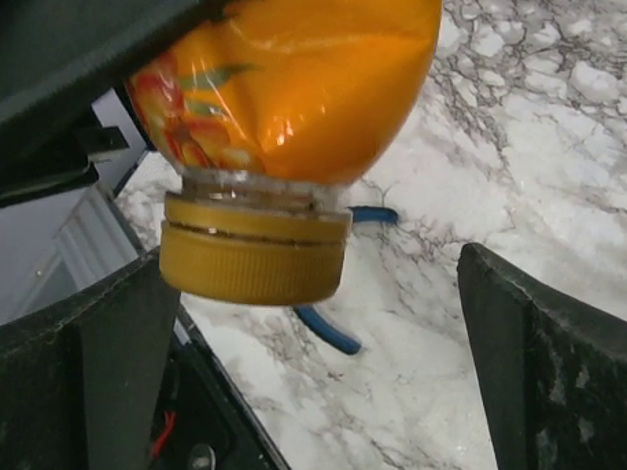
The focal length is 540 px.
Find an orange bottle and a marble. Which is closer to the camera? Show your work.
Orange bottle: pixel (281, 97), depth ≈ 9.5 cm
Marble: pixel (586, 136), depth ≈ 37.0 cm
Comparison: 9.5 < 37.0
Answer: orange bottle
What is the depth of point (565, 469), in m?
0.081
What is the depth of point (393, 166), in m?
0.448
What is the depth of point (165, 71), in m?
0.096
